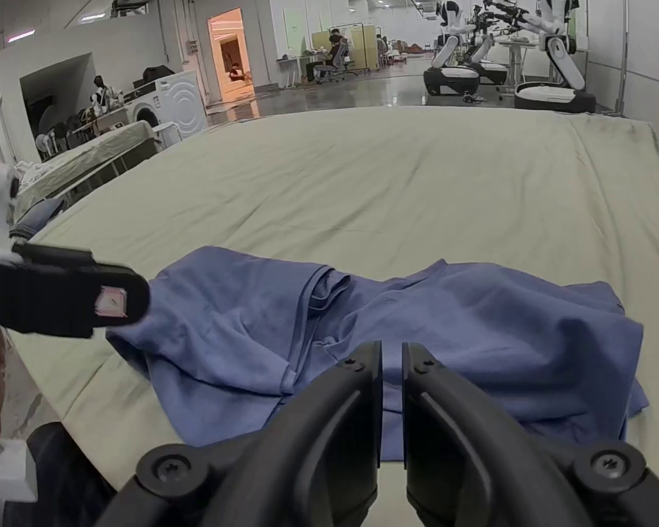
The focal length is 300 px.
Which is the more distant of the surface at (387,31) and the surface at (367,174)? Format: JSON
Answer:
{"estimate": "surface at (387,31)"}
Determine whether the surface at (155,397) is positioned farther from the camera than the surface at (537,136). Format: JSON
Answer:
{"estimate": false}
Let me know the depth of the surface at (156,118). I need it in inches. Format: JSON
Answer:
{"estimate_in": 88.8}
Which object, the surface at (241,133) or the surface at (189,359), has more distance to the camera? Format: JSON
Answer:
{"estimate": "surface at (241,133)"}
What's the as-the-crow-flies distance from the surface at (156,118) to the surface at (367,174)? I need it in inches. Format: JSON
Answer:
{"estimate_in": 105.4}
